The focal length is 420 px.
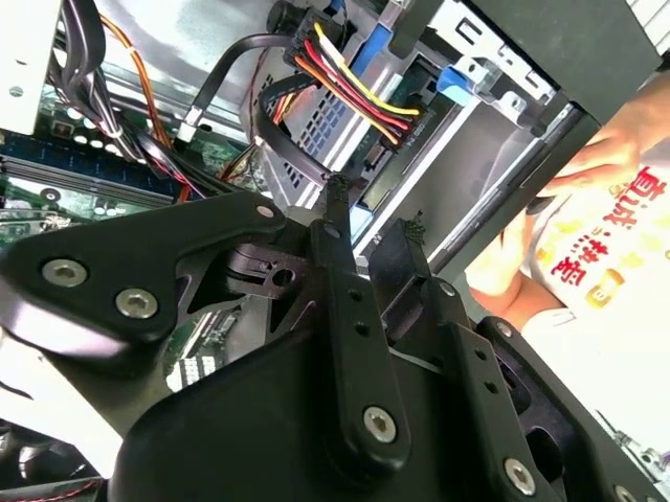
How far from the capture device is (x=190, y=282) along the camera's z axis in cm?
8.9

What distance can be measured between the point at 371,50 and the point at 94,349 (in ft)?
0.597

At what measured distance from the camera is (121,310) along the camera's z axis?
0.212 feet

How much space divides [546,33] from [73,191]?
300 mm

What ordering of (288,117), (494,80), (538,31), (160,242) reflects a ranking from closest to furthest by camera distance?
(160,242) < (538,31) < (494,80) < (288,117)

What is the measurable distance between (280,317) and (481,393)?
5.3cm

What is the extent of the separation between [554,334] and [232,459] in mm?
786

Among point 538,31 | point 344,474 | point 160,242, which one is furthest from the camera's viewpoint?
point 538,31

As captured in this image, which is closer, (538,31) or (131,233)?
(131,233)

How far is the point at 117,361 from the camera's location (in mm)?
64

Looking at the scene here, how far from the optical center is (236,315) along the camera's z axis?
1.480 feet

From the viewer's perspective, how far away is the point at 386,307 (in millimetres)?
126

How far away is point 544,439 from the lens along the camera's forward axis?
0.094m

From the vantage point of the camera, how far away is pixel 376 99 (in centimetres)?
16.9

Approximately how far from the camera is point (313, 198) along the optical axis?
0.679 ft

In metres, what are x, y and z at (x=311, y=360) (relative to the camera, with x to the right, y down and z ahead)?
(-0.004, 0.021, 0.078)

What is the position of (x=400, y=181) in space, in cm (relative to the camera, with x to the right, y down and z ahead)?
(3.4, -3.4, 21.1)

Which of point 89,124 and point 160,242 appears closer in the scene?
point 160,242

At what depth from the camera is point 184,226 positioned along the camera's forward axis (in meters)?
0.088

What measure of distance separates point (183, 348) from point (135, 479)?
1.052 ft

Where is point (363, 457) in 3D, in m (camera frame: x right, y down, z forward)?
(0.004, 0.029, 0.058)

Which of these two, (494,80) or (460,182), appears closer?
(494,80)

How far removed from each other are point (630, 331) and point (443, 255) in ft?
1.858
